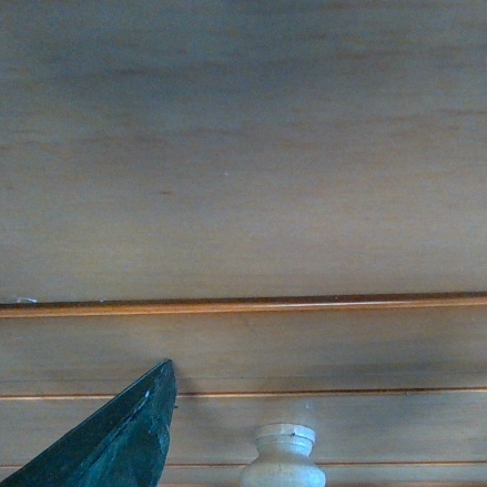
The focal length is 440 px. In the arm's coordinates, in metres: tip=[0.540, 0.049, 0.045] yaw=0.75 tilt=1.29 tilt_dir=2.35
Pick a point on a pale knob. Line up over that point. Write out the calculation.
Pale knob: pixel (284, 469)
Going straight down, the gripper lands at: (344, 368)
Offset right in the picture ≈ -0.019 m
Offset up in the picture ≈ -0.008 m
Picture right, in the arm's axes = (cos(yaw), sin(yaw)) = (cos(0.75), sin(0.75)) = (0.732, 0.682)
Picture up, in the arm's axes = (-sin(yaw), cos(yaw)) = (-0.682, 0.732)
Move = offset right * picture right + offset up * picture up = -0.019 * (0.732, 0.682) + (-0.008) * (-0.682, 0.732) = (-0.008, -0.019) m
Goal = tip + move = (0.540, 0.049) + (-0.008, -0.019) = (0.532, 0.030) m
Length of the move = sqrt((-0.008)^2 + (-0.019)^2) = 0.021 m
Lined up to begin with (within 0.02 m)? 0.021 >= 0.02, so no
